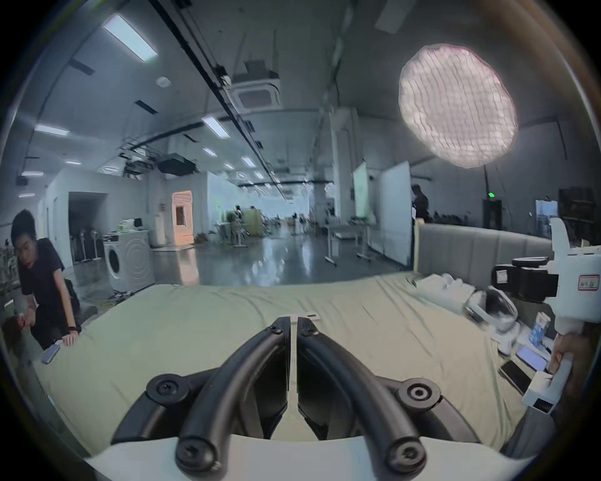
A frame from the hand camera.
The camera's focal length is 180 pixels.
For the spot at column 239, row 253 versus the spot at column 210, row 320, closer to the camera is the spot at column 210, row 320.
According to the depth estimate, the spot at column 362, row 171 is four hundred nine centimetres from the camera.
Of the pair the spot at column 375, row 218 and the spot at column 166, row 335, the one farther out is the spot at column 375, row 218.
